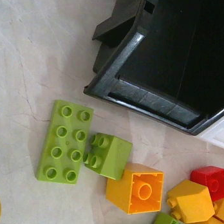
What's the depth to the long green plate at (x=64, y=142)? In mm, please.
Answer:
202 millimeters
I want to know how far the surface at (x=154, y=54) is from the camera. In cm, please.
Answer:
25.0 centimeters
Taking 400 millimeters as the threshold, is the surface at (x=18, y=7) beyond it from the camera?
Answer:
nope
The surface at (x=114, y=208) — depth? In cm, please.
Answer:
23.5 centimeters
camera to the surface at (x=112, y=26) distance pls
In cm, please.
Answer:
18.6 centimeters
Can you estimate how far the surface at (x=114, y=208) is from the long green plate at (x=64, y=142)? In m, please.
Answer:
0.083 meters
